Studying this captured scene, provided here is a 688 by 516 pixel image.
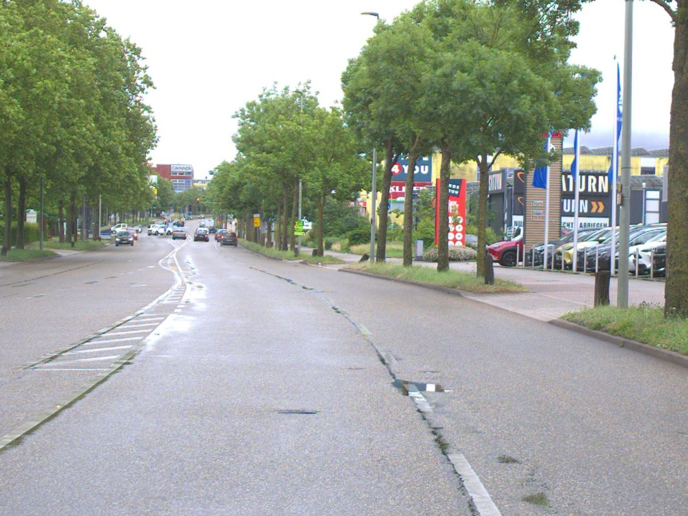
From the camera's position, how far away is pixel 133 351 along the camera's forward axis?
23582 millimetres

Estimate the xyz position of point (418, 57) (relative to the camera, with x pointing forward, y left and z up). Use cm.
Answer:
(4331, -182, 490)

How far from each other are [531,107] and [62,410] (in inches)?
1062

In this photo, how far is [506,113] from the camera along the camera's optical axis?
4158 cm

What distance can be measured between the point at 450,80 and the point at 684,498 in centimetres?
3170

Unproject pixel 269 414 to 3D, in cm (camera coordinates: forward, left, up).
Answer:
(1549, 65, -136)

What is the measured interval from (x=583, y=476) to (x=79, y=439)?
4023mm

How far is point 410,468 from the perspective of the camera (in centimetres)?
1192

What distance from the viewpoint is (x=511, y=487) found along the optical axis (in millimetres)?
11156

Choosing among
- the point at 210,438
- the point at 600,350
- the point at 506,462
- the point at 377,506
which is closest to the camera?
the point at 377,506

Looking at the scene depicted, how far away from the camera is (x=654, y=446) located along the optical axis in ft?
43.3

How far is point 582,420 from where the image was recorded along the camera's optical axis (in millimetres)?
15010

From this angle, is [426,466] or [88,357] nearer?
[426,466]

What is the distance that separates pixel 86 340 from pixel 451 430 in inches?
486

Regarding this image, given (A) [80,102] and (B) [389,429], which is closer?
(B) [389,429]

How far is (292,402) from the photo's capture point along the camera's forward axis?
16596mm

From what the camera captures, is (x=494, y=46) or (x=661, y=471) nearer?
(x=661, y=471)

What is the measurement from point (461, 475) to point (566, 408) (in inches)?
184

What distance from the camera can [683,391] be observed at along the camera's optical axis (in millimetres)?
17710

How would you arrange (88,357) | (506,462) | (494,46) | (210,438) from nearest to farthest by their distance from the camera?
(506,462) < (210,438) < (88,357) < (494,46)

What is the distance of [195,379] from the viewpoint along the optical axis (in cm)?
1914

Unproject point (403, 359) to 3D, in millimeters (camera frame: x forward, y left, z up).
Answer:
(22225, -743, -1272)

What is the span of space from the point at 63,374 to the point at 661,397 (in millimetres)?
6834
